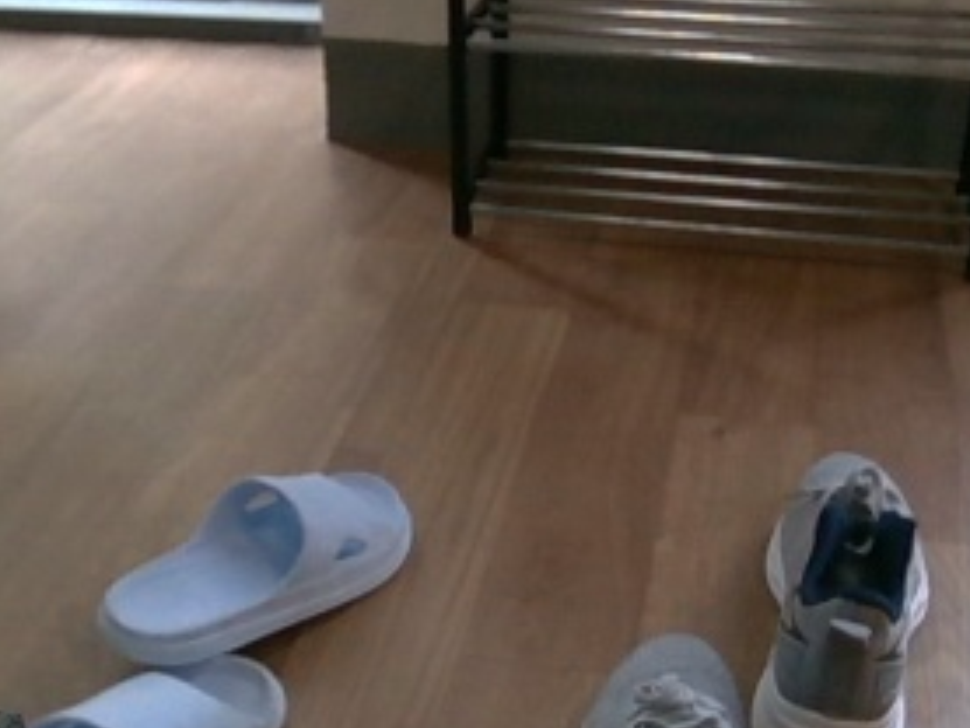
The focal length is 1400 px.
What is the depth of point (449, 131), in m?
1.407
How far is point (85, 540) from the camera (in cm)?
94.6
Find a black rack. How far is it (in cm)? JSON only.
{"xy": [642, 187], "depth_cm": 146.0}
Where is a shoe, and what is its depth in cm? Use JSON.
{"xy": [842, 561], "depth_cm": 73.7}
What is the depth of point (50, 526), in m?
0.961
